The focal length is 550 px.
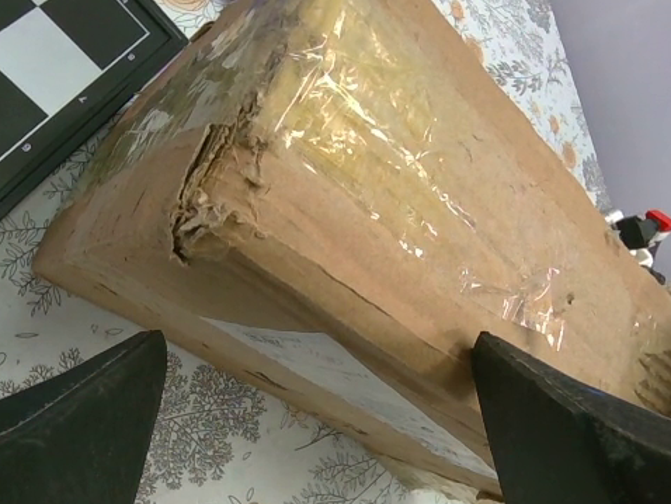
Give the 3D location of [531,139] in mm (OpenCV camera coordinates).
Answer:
(64, -36, 182)

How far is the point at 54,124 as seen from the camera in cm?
23.3

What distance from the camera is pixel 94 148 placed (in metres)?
0.262

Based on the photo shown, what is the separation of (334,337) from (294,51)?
0.064 metres

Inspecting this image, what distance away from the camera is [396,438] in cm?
23.9

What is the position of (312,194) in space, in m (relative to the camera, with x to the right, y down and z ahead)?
(-0.005, -0.012, 0.114)

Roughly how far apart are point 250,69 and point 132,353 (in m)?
0.068

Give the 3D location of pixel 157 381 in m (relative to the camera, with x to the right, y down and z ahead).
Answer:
(-0.046, 0.034, 0.141)

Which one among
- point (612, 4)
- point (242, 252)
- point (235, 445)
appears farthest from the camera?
point (612, 4)

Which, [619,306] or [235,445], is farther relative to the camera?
[235,445]

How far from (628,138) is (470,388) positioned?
0.645m

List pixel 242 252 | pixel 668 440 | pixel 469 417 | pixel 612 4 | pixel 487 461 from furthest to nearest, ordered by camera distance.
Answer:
pixel 612 4
pixel 487 461
pixel 469 417
pixel 242 252
pixel 668 440

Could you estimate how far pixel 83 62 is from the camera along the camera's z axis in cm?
24.7

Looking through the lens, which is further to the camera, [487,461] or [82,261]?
[487,461]

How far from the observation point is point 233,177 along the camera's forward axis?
0.345 feet

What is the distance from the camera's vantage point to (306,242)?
0.111m

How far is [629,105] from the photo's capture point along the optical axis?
669mm

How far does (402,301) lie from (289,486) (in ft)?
0.681

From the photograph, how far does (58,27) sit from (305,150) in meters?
0.190

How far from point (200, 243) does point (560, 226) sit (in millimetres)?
132

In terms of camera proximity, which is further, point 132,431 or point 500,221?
point 500,221

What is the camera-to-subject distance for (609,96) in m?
0.680

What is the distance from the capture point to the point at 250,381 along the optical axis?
277 millimetres
